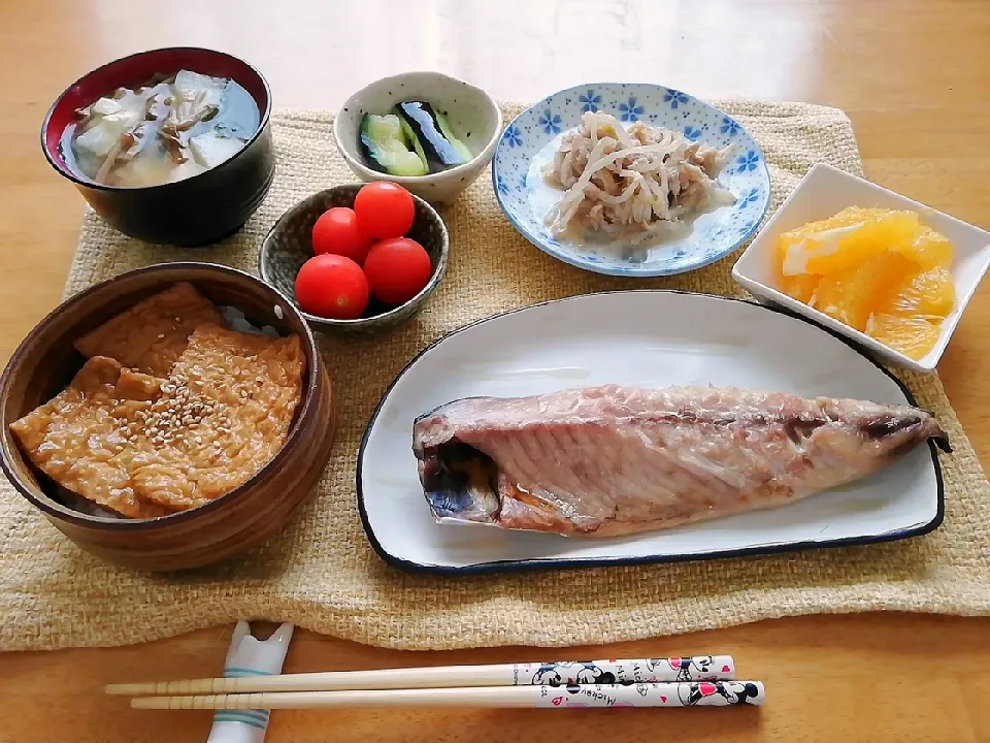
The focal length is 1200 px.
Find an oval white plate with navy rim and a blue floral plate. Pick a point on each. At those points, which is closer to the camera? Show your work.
Oval white plate with navy rim: at (633, 360), depth ≈ 52.0 cm
Blue floral plate: at (657, 114), depth ≈ 60.9 cm
Depths: 52.0 < 60.9
Closer to the camera: oval white plate with navy rim
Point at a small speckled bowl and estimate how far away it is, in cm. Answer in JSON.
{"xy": [299, 250], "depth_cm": 54.4}
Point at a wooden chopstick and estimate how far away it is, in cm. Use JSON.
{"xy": [476, 697], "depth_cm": 42.2}
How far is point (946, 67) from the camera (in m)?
0.67
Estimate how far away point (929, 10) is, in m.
0.71
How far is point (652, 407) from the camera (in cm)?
47.5
